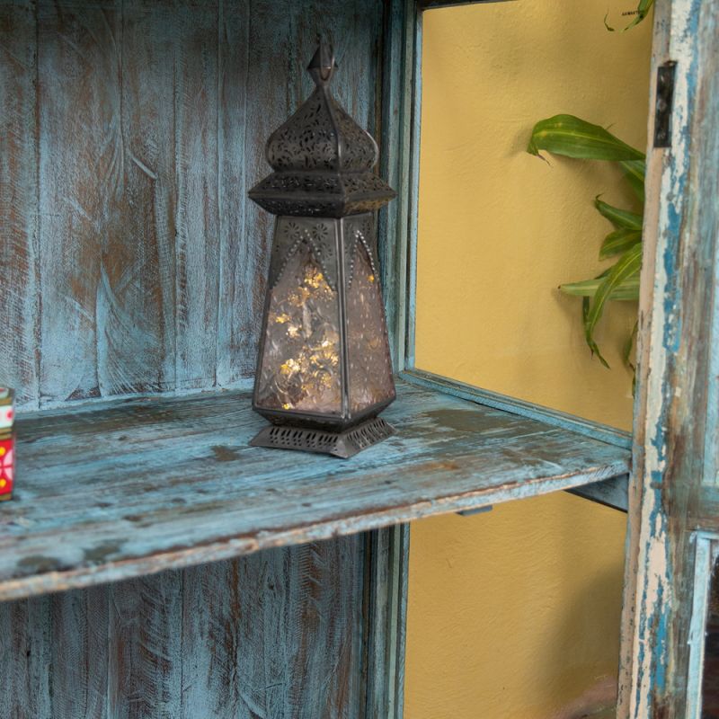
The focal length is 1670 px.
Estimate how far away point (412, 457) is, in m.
1.708
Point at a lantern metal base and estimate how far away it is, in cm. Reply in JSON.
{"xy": [325, 439], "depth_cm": 171.2}
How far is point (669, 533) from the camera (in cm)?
167.8
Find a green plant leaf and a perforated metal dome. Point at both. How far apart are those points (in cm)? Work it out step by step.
Green plant leaf: pixel (579, 140), depth ≈ 183.3 cm
Perforated metal dome: pixel (321, 156), depth ≈ 167.2 cm
Offset across the image ≈ 28.1 cm
Depth offset = 183.3 - 167.2 = 16.1 cm
Straight-line distance = sqrt(offset across the image^2 + depth offset^2) = sqrt(28.1^2 + 16.1^2) = 32.4 cm
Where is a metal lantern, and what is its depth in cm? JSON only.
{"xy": [324, 284], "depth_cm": 170.5}
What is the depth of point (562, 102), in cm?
186.7
